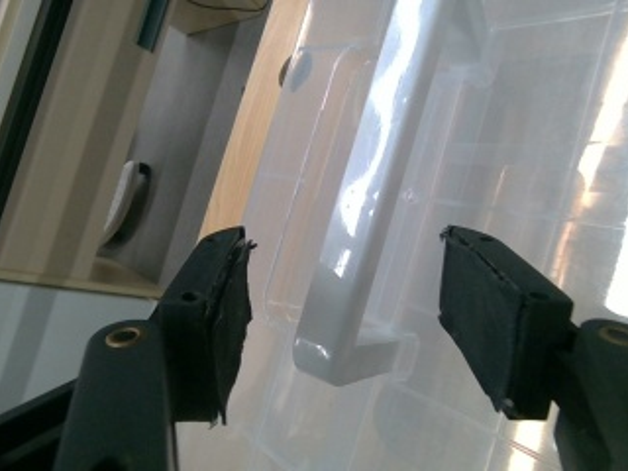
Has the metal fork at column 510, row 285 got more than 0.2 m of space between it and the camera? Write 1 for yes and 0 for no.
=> No metal fork in view
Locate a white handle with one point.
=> column 377, row 197
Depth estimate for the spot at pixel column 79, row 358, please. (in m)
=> 1.35
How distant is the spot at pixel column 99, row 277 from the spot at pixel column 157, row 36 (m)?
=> 0.84
